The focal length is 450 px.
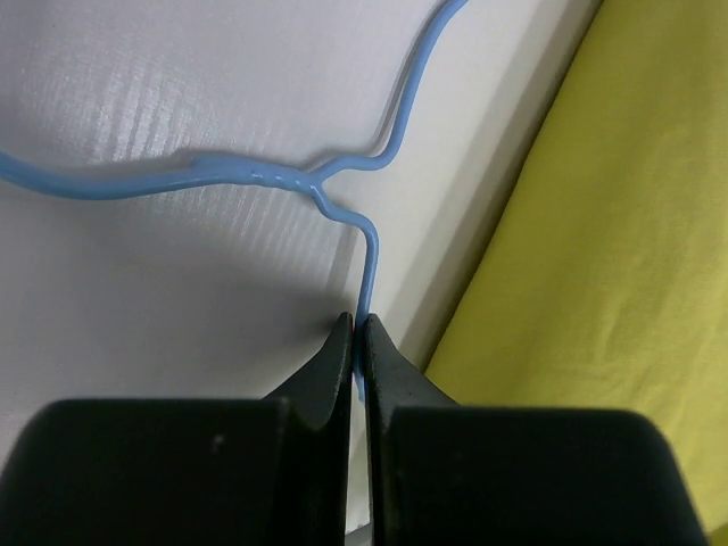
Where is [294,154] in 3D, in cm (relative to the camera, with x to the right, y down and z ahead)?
(-1.8, -3.0, 11.0)

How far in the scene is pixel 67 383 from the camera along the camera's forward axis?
0.093m

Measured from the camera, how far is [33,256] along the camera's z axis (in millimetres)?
80

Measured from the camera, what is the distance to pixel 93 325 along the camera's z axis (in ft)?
0.302

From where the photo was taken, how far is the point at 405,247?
157mm

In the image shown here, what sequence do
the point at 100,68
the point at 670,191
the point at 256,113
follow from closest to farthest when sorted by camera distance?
1. the point at 100,68
2. the point at 256,113
3. the point at 670,191

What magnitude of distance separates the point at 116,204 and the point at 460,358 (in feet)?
0.449

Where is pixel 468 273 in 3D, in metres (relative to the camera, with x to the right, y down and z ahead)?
(0.045, -0.001, 0.196)

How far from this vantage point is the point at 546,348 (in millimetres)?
165

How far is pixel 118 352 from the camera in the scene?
0.321ft

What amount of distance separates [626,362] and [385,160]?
0.119 metres

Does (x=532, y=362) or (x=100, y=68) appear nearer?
(x=100, y=68)

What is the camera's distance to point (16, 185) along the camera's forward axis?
0.243 ft

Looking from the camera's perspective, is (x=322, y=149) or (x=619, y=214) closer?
(x=322, y=149)

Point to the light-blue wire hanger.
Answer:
(250, 173)

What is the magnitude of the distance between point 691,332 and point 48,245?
0.661ft

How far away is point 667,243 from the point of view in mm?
157

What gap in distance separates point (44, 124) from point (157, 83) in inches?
0.80
